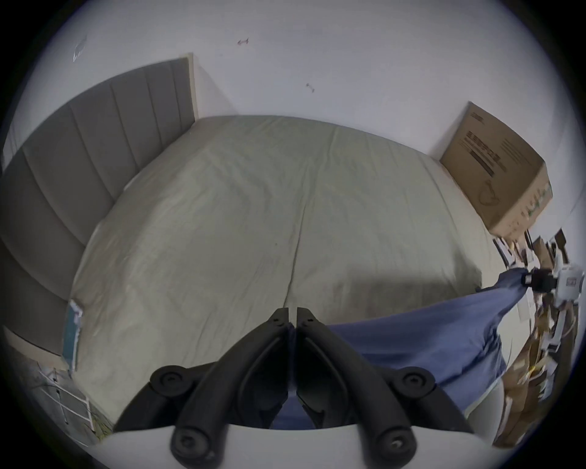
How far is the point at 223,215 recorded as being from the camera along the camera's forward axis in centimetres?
32.9

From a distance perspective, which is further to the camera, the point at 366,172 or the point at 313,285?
the point at 366,172

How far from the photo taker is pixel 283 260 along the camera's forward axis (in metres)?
0.288

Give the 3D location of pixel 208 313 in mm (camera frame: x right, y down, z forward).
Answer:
(-126, 116, 222)

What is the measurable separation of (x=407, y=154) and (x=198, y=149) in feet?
2.982

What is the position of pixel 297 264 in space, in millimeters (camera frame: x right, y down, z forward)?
(6, 49, 287)

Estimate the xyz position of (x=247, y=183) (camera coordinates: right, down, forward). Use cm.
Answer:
(-11.0, -12.4, 39.2)

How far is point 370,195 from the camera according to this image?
1.380 ft

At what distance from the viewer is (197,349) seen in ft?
0.615

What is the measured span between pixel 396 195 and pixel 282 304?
0.433 m

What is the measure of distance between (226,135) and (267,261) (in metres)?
0.544

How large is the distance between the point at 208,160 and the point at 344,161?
16.44 inches

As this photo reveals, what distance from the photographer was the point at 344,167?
0.482 meters

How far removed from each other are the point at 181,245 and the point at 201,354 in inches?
7.57

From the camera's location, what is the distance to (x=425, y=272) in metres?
0.303

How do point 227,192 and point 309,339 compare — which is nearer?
point 309,339

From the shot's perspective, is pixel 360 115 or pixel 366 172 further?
pixel 360 115

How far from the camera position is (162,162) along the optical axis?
0.436 m

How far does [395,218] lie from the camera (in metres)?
0.383

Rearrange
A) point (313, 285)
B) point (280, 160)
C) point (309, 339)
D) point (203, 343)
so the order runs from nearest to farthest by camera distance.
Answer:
1. point (309, 339)
2. point (203, 343)
3. point (313, 285)
4. point (280, 160)

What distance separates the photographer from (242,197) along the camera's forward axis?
36.4cm

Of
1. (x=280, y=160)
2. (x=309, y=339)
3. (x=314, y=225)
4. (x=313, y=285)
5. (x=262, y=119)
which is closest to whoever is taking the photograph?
(x=309, y=339)

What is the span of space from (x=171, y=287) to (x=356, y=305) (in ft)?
0.997
